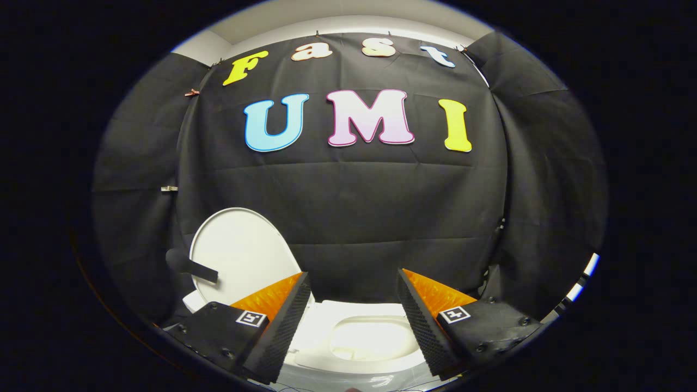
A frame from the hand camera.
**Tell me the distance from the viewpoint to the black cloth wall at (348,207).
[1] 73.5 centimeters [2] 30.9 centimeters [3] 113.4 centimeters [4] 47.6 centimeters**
[1]

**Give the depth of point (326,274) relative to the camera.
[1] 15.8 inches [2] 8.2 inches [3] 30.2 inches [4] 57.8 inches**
[3]

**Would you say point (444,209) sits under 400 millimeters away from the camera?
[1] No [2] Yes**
[1]

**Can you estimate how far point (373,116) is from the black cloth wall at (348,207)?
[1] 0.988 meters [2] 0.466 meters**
[2]

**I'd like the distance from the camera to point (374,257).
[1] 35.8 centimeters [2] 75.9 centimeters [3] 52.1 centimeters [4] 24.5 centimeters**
[2]

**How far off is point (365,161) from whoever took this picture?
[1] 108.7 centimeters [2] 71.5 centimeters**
[2]

